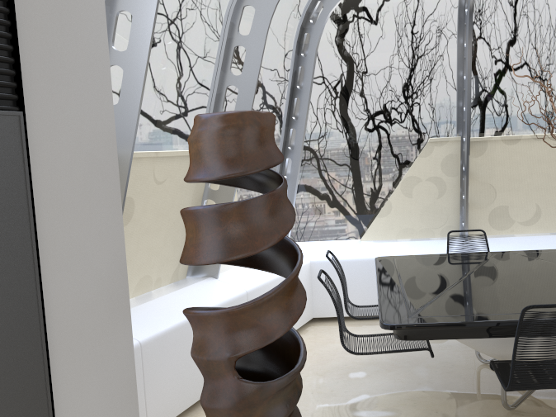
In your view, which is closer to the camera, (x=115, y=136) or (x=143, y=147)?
(x=115, y=136)

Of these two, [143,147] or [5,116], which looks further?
[143,147]

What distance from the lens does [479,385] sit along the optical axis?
4971 millimetres

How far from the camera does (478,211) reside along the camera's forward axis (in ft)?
24.0

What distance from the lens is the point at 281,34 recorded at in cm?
652

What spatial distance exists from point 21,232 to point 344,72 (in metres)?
5.44

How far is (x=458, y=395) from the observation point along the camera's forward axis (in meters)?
4.80

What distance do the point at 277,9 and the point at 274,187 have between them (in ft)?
11.7

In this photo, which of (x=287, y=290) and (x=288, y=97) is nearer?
(x=287, y=290)

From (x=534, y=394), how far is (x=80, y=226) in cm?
360

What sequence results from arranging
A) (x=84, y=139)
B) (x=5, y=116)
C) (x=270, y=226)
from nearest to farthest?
1. (x=5, y=116)
2. (x=84, y=139)
3. (x=270, y=226)

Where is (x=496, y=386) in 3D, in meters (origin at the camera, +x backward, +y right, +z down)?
(-4.91, 1.50, 1.23)

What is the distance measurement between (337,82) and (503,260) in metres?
2.49

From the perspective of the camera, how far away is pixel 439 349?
19.4ft

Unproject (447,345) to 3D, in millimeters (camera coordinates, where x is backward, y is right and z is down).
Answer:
(-6033, 1424, 1150)

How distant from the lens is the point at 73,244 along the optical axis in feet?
7.02

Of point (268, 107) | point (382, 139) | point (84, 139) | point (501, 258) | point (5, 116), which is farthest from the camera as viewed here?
point (382, 139)

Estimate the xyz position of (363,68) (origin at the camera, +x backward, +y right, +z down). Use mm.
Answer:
(-6989, 815, -1324)

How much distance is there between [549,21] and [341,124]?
7.02ft

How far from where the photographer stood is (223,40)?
5.52 m

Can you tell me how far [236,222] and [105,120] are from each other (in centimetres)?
63

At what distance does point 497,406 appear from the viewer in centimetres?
453

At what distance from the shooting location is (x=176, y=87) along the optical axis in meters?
5.07
